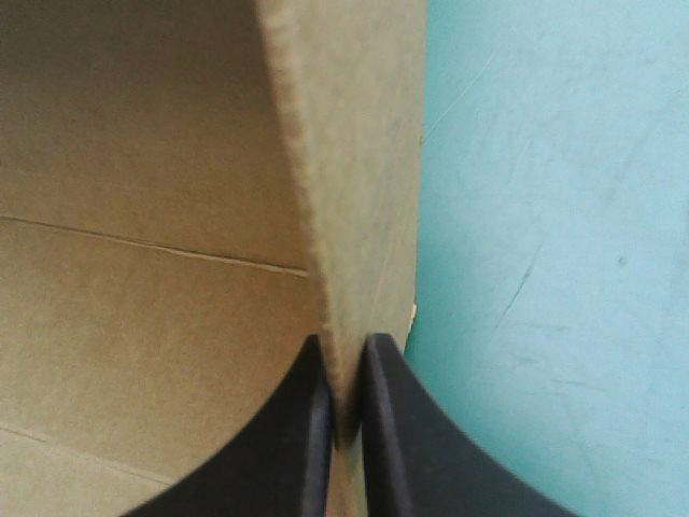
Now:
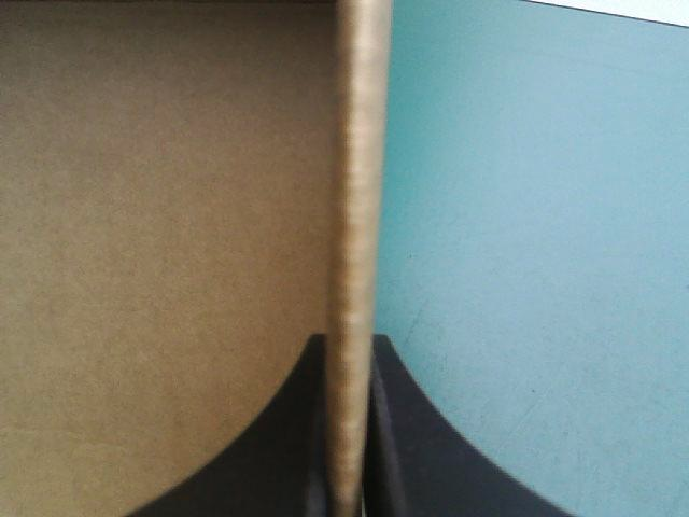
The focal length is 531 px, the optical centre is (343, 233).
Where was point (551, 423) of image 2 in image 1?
[469, 107]
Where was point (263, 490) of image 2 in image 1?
on the gripper
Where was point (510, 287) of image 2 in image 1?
out of view
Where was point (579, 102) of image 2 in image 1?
out of view
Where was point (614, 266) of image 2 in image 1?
out of view
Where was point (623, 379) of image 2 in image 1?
[556, 48]
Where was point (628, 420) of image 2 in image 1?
[559, 88]
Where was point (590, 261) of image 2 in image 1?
out of view
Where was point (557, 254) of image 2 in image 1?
out of view
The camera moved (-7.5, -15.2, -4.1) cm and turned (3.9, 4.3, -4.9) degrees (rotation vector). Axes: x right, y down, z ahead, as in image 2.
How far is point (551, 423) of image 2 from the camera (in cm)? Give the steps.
In image 1: (469, 107)
Lens distortion: small
With the camera's turn undone = (469, 107) rotated by (-3.9, -4.3, 4.9) degrees = (435, 155)
Disparity in y = 155 − 423 = -268 px
Pixels from centre = 155 − 233 = -78 px
Depth = (focal length × move down − pixels from centre × move ahead) ÷ disparity = (531 × (-15.2) − (-78) × (-4.1)) ÷ (-268) = (-8071.2 − 319.8) ÷ (-268) = -8391 ÷ (-268) = 31.3 cm
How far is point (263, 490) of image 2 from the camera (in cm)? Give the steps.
In image 1: it moves with the camera, so can't triangulate
Estimated depth ≈ 6.3 cm
